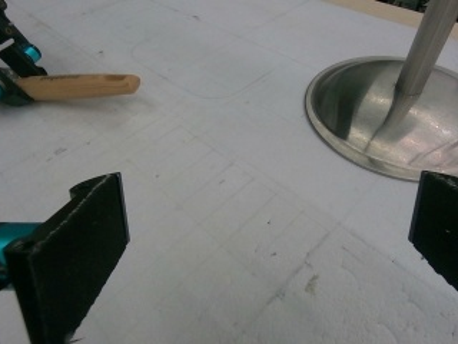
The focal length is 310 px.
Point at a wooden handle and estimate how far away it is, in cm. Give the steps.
Position in the image: (50, 88)
Edge pixels: (77, 75), (78, 98)
Size in the image = sqrt((78 - 77)**2 + (98 - 75)**2) = 23 px
Actual size ~ 1.9 cm
Depth = focal length * actual size / size in the image = 310 * 1.9 / 23 = 25.6 cm
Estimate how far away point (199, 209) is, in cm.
19.2
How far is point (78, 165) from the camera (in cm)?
22.2
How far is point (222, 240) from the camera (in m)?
0.178
